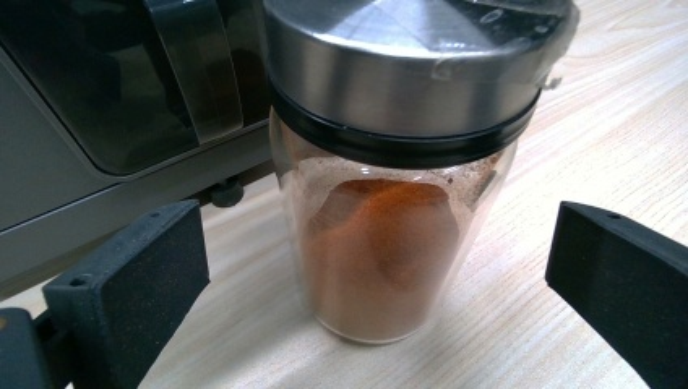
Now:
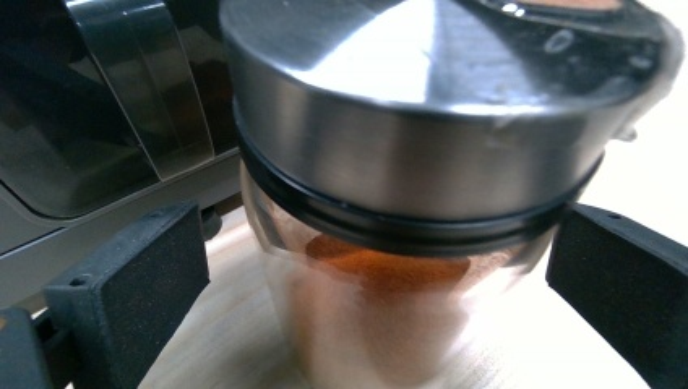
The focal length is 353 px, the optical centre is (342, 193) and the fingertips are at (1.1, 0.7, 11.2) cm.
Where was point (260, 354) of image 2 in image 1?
[276, 300]
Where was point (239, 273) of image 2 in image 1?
[259, 232]
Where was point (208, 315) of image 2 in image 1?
[231, 266]
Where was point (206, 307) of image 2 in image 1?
[230, 260]
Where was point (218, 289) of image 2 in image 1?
[240, 245]
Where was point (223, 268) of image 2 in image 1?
[245, 228]
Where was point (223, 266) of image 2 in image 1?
[245, 227]
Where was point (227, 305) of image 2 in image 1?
[249, 259]
